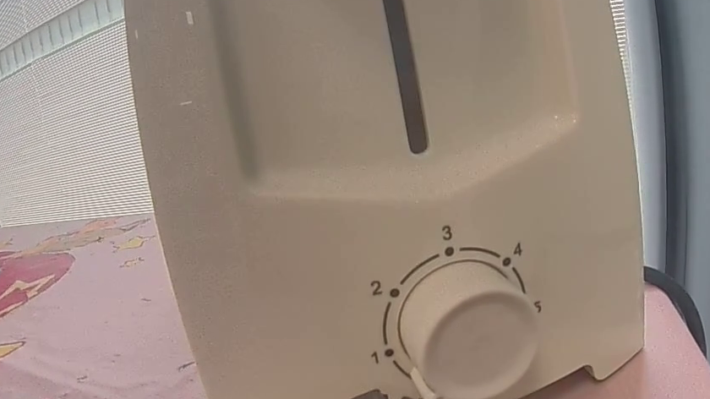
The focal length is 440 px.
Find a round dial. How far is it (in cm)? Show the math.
Position in the image: (465, 319)
Edge pixels: (406, 350), (534, 311)
Span in the image = √((534 - 406)² + (350 - 311)²) = 134 px
True span ≈ 2.9 cm
Distance from the camera = focal length · true span / span in the image = 440 · 2.9 / 134 = 9.5 cm
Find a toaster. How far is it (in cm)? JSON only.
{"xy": [380, 84], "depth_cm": 9.4}
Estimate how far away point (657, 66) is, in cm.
45.4
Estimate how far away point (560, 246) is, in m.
0.10
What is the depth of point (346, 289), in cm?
9.3
